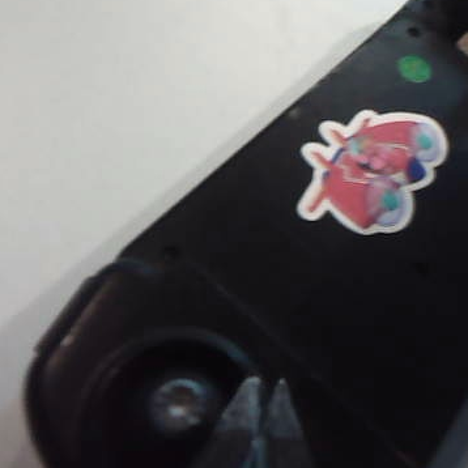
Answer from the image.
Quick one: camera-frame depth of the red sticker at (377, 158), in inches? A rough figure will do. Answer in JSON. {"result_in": 6}
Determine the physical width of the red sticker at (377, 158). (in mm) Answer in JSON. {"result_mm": 34}
